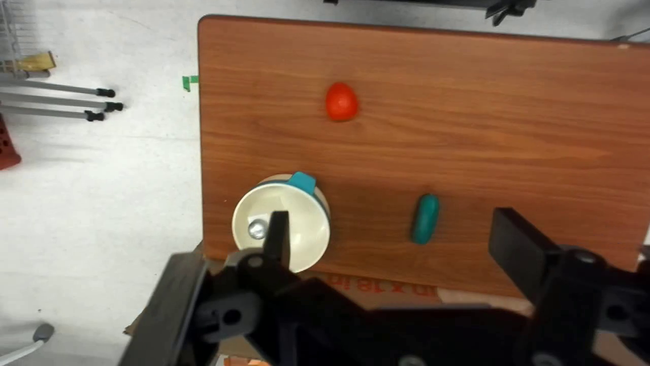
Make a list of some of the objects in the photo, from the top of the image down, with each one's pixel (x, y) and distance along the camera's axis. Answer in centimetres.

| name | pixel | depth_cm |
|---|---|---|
| yellow brush | [44, 61] | 120.5 |
| red tomato | [342, 103] | 43.7 |
| white pot | [297, 193] | 45.4 |

